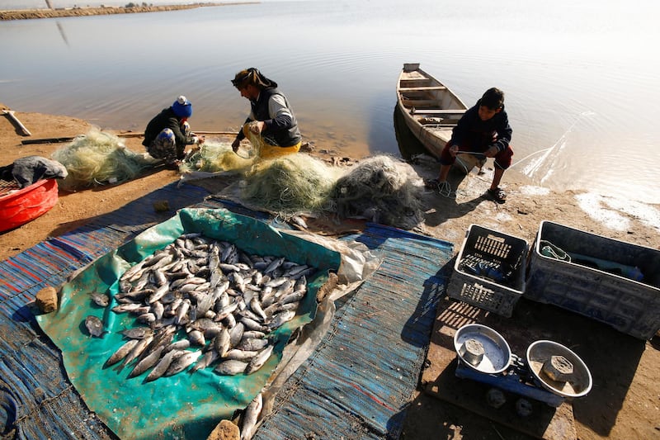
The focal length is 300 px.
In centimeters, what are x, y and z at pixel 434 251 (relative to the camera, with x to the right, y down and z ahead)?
(145, 44, 423)

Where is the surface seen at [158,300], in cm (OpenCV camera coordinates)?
(-187, 89, 333)

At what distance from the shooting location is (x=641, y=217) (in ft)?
16.6

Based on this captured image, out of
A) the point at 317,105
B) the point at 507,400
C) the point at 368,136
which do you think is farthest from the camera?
the point at 317,105

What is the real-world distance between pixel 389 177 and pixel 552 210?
3056mm

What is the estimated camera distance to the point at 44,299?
10.2 ft

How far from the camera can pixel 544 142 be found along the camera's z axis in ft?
30.1

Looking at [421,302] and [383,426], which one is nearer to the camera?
[383,426]

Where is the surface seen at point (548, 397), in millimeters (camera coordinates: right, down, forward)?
(1723, 1401, 2398)

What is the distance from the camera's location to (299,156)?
17.7 feet

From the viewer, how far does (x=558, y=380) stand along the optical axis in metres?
2.36

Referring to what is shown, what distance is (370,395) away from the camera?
267 cm

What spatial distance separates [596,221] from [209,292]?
238 inches

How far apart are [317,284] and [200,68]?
59.5 feet

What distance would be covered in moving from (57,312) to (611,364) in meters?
5.62

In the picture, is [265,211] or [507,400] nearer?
[507,400]

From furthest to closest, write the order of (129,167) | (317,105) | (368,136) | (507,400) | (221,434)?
1. (317,105)
2. (368,136)
3. (129,167)
4. (507,400)
5. (221,434)

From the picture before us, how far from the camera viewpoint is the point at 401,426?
2.48m

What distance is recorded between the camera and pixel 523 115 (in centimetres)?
1076

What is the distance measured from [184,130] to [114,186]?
1.86 meters

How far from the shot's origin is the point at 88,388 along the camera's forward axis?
103 inches

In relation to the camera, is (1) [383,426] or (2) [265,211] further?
(2) [265,211]

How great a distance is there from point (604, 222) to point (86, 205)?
8896 millimetres
